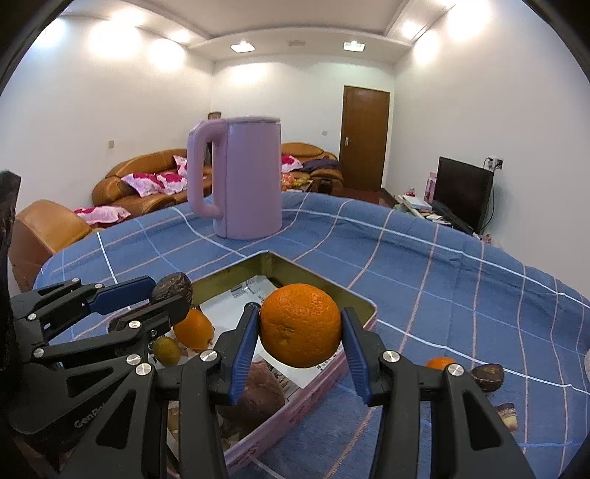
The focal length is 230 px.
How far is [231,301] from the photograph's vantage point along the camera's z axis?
241 mm

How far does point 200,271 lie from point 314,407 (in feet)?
0.75

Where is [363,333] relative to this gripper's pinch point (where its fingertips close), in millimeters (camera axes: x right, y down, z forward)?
(27, -3, -40)

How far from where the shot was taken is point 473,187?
3.878 ft

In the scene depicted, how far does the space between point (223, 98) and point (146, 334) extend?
4845 mm

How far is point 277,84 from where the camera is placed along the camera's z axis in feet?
11.03

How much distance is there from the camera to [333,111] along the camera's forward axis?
3526 millimetres

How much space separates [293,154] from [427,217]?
2.63 meters

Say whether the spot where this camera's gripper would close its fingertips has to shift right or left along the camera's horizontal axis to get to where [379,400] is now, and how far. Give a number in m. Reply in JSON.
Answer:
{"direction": "right", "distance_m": 0.026}

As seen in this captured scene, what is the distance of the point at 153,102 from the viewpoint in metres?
2.17

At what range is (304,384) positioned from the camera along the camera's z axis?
0.530 feet

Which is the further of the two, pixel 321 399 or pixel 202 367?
pixel 321 399

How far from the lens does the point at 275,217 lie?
1.361 ft

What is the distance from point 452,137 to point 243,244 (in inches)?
90.22

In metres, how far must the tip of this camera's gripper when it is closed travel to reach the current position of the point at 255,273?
0.15

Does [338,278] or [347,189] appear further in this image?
[347,189]

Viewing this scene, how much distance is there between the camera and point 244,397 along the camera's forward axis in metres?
0.11

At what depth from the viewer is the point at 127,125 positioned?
187.1 cm

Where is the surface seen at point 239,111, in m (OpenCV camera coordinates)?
(-1.111, -2.747, 3.653)

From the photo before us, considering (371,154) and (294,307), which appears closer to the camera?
(294,307)

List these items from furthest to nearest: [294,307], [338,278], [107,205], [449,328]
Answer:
[107,205] → [338,278] → [449,328] → [294,307]

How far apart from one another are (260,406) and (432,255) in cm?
31.4

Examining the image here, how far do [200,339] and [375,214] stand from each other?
33.3cm

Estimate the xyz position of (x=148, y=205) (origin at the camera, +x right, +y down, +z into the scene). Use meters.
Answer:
(-1.283, -0.416, 1.616)

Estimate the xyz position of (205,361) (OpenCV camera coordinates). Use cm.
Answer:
(-3.3, 3.9, 7.1)

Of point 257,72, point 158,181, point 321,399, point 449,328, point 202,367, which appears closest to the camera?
point 202,367

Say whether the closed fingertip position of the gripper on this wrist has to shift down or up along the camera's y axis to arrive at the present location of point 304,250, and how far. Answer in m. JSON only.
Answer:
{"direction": "up", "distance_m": 0.041}
